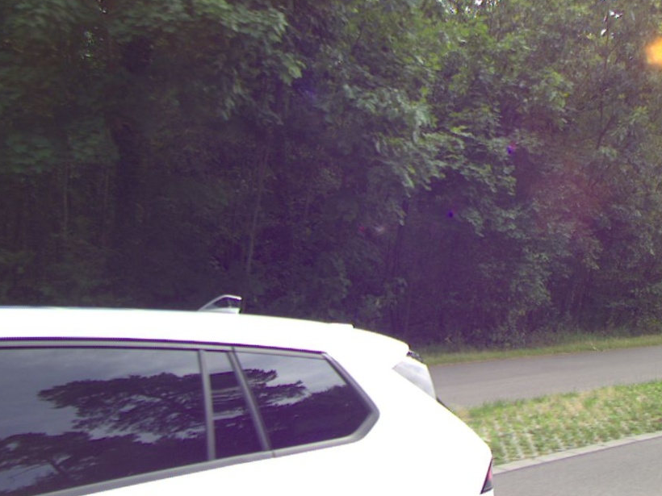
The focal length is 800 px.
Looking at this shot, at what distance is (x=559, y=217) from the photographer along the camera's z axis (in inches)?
659

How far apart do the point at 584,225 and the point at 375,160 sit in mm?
8206

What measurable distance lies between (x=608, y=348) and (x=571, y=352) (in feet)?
4.84

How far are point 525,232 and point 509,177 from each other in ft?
9.99

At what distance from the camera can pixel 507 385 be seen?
10905mm

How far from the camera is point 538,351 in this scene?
48.8 feet

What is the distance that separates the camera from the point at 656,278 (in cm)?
2064

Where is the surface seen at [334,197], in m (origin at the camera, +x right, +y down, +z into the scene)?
(0.07, -0.76, 12.74)

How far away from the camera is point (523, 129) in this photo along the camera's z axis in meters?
15.7

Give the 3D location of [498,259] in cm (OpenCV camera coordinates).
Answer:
(377, 25, 1782)

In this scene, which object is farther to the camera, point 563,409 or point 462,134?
point 462,134

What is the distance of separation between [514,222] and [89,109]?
8220mm

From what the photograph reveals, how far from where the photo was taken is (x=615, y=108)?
1638 centimetres

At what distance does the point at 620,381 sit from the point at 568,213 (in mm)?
8862

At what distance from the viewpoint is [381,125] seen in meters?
11.9

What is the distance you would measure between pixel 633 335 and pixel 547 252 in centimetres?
488

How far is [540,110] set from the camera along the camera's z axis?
17034 mm

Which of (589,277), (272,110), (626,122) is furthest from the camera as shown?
(589,277)

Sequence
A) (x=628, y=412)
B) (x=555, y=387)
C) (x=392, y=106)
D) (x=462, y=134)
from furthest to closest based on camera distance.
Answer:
1. (x=462, y=134)
2. (x=392, y=106)
3. (x=555, y=387)
4. (x=628, y=412)

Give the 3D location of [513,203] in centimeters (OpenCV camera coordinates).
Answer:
(366, -85, 1582)

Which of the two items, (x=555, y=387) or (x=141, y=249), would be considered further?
(x=141, y=249)

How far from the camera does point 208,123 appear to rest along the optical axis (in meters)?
13.0

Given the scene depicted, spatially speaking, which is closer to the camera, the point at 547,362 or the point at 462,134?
the point at 547,362
